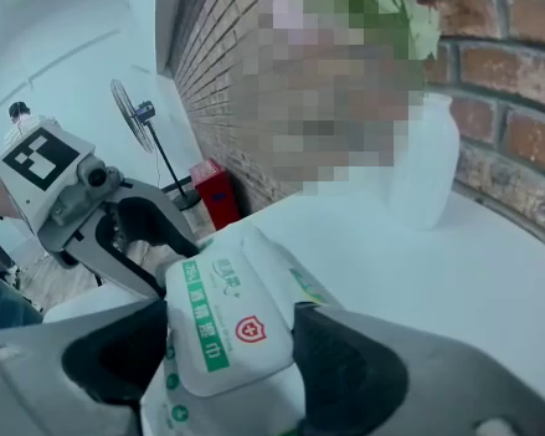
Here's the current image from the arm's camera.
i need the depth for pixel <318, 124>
Roughly 39.5 cm

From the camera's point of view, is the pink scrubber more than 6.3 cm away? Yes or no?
Pink scrubber not visible

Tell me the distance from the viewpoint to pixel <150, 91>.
Roughly 153.4 cm

